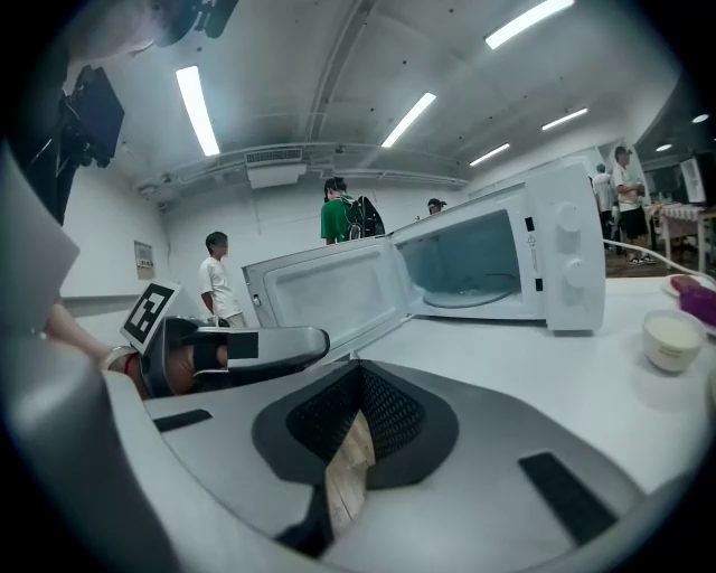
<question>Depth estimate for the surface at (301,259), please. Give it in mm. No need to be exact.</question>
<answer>333 mm.</answer>
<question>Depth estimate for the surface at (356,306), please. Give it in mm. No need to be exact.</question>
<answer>404 mm.</answer>
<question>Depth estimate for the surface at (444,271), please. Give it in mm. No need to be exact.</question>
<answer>609 mm.</answer>
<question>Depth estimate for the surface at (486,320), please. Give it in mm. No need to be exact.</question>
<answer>329 mm.</answer>
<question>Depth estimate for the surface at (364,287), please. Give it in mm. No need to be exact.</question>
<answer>418 mm.</answer>
